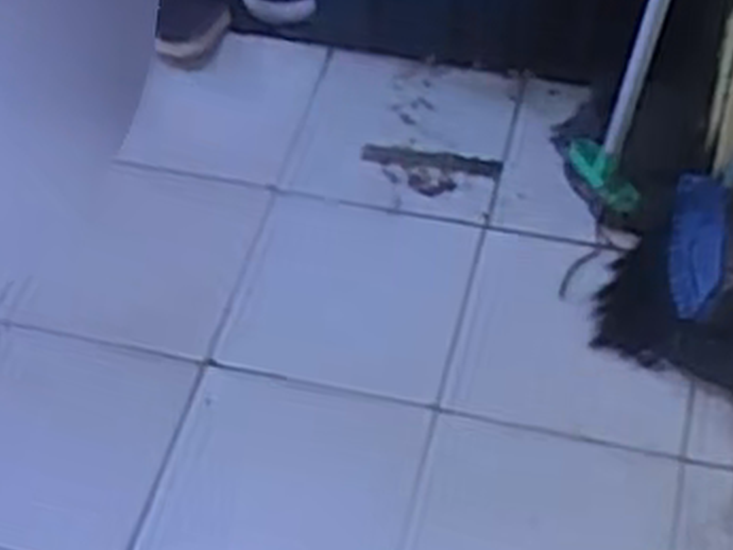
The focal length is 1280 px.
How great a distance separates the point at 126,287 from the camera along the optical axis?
169.9cm

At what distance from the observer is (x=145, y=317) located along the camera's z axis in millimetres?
1649

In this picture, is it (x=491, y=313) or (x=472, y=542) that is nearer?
(x=472, y=542)

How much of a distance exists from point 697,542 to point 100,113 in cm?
104.9

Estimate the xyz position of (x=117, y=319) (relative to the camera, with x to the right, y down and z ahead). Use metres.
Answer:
(-0.317, 0.057, 1.637)

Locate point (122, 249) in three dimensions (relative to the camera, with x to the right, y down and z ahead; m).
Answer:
(-0.337, -0.035, 1.769)

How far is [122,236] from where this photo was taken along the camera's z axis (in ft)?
5.854

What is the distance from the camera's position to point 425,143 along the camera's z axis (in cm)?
178.6

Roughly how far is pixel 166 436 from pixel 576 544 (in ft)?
1.748

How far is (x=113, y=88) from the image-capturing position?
6.316 ft

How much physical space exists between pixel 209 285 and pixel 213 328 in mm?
101

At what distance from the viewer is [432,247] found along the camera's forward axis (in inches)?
66.86

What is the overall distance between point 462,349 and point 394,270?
0.490 feet

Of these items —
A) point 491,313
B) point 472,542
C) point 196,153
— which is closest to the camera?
point 472,542

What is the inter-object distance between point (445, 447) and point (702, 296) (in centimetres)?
38.9

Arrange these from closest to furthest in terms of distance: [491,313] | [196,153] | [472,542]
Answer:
1. [472,542]
2. [491,313]
3. [196,153]

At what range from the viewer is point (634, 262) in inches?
64.77

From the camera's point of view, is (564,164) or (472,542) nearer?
(472,542)

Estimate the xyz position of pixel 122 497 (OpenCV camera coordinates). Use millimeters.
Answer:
(-311, 284, 1626)

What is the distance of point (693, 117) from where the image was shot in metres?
1.801

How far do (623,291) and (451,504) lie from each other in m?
0.366

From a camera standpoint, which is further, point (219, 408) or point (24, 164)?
point (24, 164)

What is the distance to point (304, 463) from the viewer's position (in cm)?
156.0
